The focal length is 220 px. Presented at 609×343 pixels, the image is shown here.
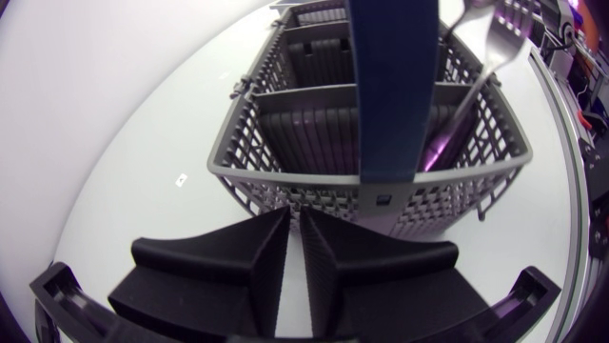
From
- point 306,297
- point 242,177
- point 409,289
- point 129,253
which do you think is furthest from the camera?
point 129,253

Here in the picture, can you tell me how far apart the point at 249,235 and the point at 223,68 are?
437 millimetres

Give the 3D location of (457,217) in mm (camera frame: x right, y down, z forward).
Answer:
(119, 46, 122)

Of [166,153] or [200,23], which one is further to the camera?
[200,23]

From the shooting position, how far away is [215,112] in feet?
1.053

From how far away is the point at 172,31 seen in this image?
18.90 inches

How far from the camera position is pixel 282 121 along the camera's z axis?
15.2 cm

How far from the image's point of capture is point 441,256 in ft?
0.124

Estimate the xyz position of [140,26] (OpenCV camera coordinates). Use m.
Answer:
(-0.414, -0.345, 0.386)

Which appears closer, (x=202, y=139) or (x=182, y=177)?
(x=182, y=177)

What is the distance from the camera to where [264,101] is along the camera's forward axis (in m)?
0.151

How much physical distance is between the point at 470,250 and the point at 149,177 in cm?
40.9

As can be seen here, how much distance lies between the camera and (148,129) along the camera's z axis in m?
0.367

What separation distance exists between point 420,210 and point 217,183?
0.208m

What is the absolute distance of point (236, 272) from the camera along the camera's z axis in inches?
1.51

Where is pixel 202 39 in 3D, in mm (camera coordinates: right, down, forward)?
(-301, -374, 577)

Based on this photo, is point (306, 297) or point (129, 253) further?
point (129, 253)

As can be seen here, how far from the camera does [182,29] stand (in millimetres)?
502

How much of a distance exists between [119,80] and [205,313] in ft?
2.022

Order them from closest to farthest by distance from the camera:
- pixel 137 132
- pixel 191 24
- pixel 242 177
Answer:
pixel 242 177 < pixel 137 132 < pixel 191 24

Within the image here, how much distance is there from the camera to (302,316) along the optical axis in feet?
0.450

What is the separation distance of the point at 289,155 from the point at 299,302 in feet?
0.400

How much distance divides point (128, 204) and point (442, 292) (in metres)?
0.377
